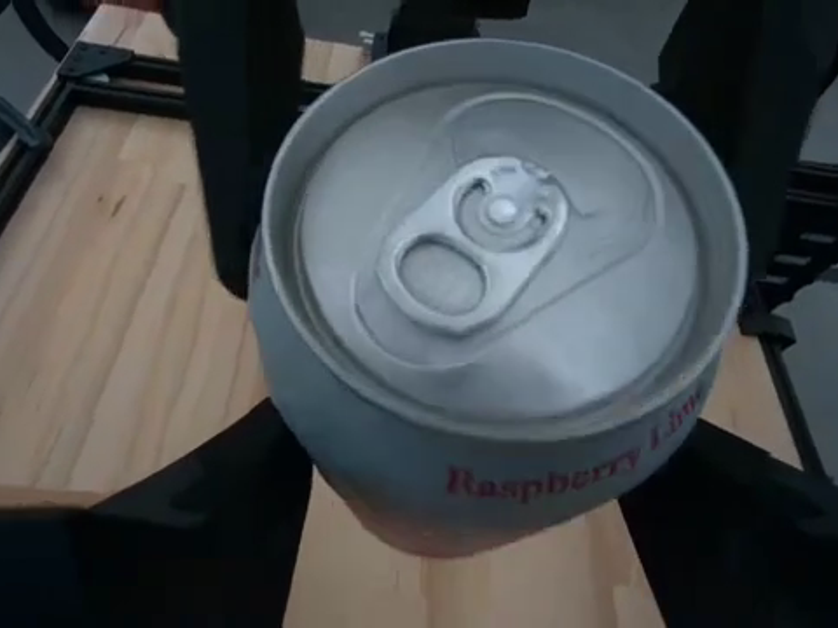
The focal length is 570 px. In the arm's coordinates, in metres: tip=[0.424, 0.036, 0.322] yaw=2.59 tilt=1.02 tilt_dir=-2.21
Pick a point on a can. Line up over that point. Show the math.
Can: pixel (500, 245)
Spot straight below the gripper: (473, 417)
Gap right in the image ~ -0.010 m, ignoring height (the point only appears right of the landing spot because of the viewpoint)
Gap up in the image ~ -0.013 m, ignoring height (the point only appears above the landing spot because of the viewpoint)
Image right, in the arm's axes = (cos(yaw), sin(yaw)) = (cos(2.59), sin(2.59)) = (-0.852, 0.524)
Image up, in the arm's axes = (-sin(yaw), cos(yaw)) = (-0.524, -0.852)
Move = gap right * image right + gap up * image up = -0.010 * (-0.852, 0.524) + (-0.013) * (-0.524, -0.852) = (0.015, 0.006) m
New position = tip + move = (0.424, 0.036) + (0.015, 0.006) = (0.439, 0.042) m
Length of the move = sqrt(0.015**2 + 0.006**2) = 0.016 m
Lined up before the move (within 0.02 m)? 0.016 < 0.02, so yes
